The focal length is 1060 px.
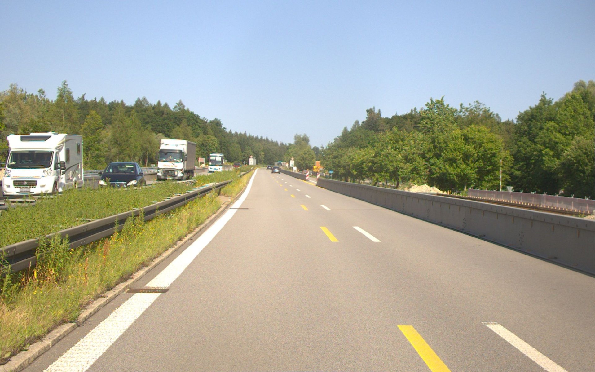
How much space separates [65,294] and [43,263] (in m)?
0.79

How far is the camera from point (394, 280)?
580 inches

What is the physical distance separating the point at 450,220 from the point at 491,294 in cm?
1664

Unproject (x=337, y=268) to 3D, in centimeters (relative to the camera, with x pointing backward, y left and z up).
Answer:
(-1646, -66, -133)

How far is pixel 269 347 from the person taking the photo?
29.9ft

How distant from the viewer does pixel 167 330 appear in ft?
32.9

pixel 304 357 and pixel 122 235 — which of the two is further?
pixel 122 235

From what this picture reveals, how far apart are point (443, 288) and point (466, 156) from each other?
55.0 metres

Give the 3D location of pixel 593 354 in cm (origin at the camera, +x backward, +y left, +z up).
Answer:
(-887, -249, -143)

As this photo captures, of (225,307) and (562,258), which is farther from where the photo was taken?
(562,258)

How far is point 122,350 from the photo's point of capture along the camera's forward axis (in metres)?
8.89

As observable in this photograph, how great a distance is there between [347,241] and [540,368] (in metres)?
14.2

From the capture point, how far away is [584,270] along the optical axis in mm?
16150

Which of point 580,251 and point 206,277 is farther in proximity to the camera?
point 580,251

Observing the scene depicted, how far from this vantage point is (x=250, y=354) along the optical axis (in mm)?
8839

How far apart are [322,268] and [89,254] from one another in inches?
149

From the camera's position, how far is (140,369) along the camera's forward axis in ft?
26.7

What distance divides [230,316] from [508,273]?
6176 mm

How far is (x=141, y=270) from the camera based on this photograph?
1450cm

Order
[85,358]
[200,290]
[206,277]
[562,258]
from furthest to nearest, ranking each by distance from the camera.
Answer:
[562,258], [206,277], [200,290], [85,358]

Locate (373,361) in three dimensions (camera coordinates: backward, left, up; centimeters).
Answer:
(-850, -62, -143)

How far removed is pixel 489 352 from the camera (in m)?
8.96

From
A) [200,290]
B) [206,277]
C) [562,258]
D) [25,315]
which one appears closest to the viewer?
[25,315]
